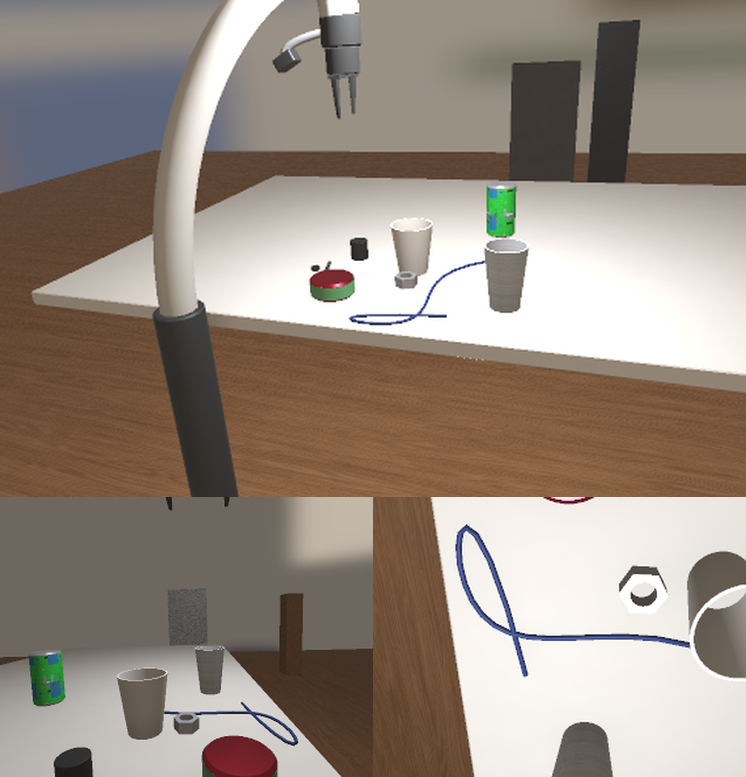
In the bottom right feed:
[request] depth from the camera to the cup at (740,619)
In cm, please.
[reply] 41.8cm
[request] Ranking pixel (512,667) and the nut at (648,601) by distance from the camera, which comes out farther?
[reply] pixel (512,667)
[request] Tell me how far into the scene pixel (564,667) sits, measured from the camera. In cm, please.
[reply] 49.6cm
